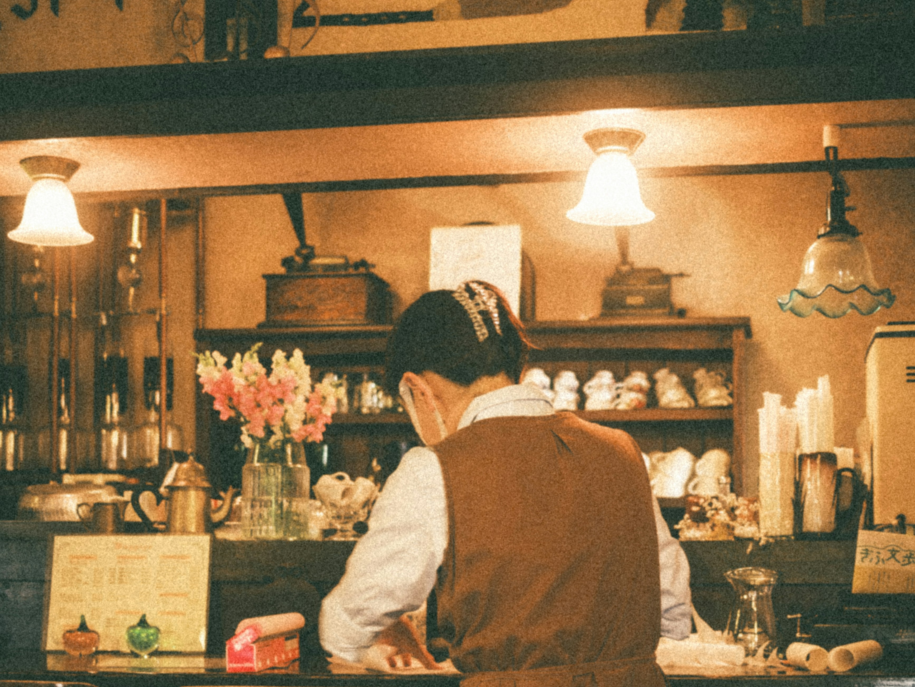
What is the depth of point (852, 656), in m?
2.070
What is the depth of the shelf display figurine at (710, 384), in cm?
463.3
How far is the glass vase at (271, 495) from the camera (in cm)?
277.5
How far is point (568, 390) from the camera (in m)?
4.684
